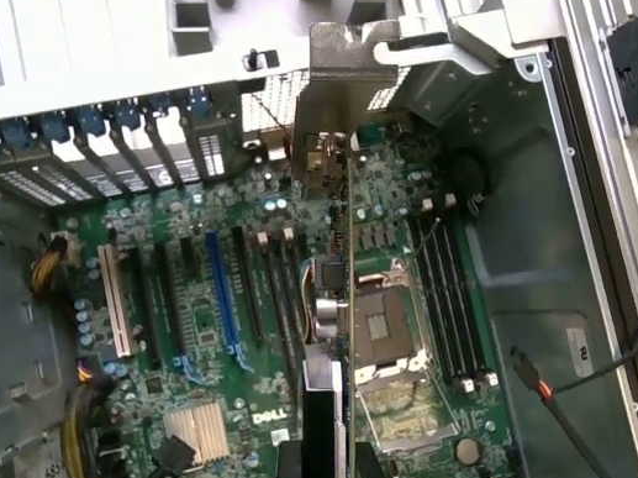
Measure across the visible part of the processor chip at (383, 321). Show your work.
True size ≈ 6.2 cm
Endpoints: (382, 287), (386, 365)
Size in the image = √((386 − 382)² + (365 − 287)²) = 78 px
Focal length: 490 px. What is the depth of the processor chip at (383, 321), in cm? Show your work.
Distance from the camera = focal length × true size ÷ size in the image = 490 × 6.2 ÷ 78 = 38.9 cm
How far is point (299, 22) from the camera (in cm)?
42.8
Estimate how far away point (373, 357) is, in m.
0.389
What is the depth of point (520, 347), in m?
0.365
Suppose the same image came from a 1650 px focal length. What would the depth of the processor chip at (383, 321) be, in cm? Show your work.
Distance from the camera = focal length × true size ÷ size in the image = 1650 × 6.2 ÷ 78 = 131.2 cm
